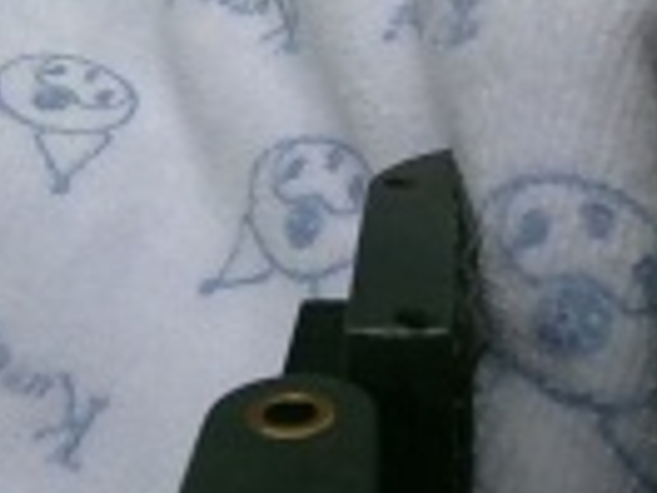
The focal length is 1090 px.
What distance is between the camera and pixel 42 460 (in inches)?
4.27

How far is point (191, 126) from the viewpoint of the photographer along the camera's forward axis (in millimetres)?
140

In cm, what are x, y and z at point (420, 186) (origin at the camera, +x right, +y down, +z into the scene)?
(0.8, -0.5, 9.6)

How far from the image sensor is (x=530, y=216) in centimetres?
8.9

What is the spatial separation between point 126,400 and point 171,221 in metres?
0.025

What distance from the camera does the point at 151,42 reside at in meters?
0.158

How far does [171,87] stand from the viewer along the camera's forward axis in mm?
148

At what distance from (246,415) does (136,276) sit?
5.3 cm

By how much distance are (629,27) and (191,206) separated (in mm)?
58

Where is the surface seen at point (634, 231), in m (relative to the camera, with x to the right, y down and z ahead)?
(0.026, -0.001, 0.088)

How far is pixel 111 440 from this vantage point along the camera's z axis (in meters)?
0.107

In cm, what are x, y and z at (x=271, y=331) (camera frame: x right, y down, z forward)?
(-0.5, 0.8, 11.0)

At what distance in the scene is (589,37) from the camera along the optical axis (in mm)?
89

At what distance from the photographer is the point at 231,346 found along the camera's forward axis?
110 mm

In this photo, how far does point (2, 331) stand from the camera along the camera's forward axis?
122 millimetres
